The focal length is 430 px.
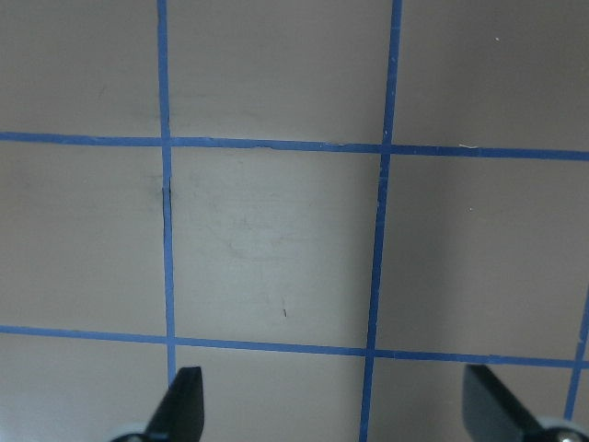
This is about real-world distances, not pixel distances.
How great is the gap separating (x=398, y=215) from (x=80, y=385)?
0.45 metres

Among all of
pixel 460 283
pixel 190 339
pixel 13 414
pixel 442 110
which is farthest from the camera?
pixel 13 414

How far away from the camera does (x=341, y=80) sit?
445 millimetres

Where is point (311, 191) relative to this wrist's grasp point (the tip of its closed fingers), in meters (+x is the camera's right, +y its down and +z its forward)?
(0.003, -0.091, 0.310)

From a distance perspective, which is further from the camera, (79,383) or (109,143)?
(79,383)

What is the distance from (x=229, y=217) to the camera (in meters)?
0.48

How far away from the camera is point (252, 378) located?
52.0 cm

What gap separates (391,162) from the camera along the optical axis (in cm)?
45.9

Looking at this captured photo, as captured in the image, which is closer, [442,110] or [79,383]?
[442,110]

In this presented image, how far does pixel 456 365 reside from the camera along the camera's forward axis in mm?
501

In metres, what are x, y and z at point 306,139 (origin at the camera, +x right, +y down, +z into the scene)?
(0.008, -0.087, 0.460)

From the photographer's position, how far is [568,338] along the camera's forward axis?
487mm

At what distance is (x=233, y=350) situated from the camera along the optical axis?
1.686ft

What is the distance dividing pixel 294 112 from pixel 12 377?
48.5 cm

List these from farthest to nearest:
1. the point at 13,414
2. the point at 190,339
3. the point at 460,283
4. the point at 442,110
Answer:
the point at 13,414, the point at 190,339, the point at 460,283, the point at 442,110

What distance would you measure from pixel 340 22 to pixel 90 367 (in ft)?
1.64

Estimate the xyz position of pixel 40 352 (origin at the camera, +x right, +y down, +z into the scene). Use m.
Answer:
(-0.321, 0.165, 0.529)

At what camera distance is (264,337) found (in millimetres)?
508

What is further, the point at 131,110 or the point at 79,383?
the point at 79,383

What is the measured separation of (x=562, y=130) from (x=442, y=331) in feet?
0.83

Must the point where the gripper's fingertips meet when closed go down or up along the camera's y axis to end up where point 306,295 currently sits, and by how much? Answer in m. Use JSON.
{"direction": "down", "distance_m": 0.028}

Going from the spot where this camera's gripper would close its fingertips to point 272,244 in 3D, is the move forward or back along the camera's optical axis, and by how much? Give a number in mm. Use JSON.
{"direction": "forward", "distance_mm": 324}

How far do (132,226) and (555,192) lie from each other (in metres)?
0.47

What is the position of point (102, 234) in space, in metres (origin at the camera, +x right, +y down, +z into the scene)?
(-0.227, 0.016, 0.494)

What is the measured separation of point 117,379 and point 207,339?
0.429ft

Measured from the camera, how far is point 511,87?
0.44 m

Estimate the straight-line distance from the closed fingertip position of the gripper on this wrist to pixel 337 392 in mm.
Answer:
389
